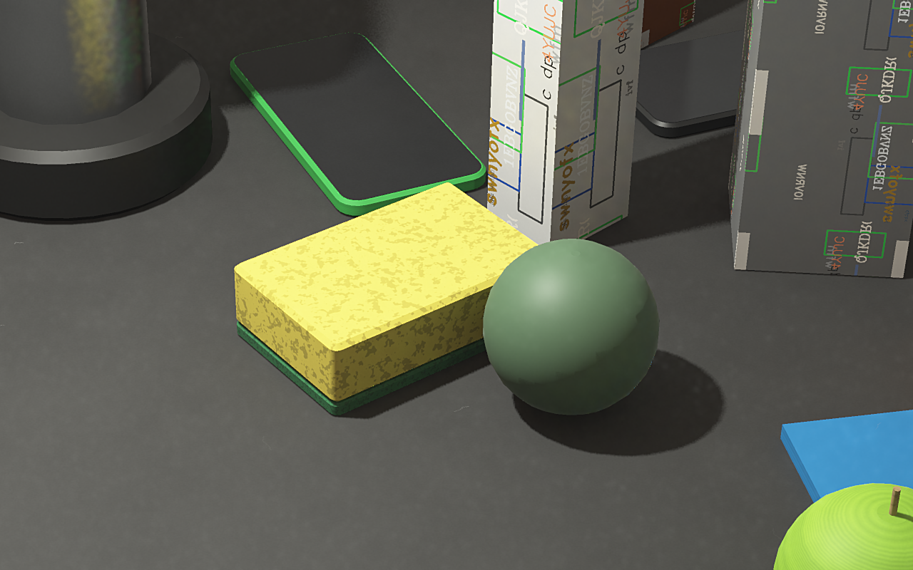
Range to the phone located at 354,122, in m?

about 1.009 meters

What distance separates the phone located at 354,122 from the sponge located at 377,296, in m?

about 0.178 meters

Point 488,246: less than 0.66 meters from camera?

no

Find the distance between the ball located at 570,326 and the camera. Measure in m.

about 0.802 meters

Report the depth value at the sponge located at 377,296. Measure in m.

about 0.850 meters

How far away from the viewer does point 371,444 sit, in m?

about 0.828 meters

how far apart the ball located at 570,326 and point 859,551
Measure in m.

about 0.154 meters

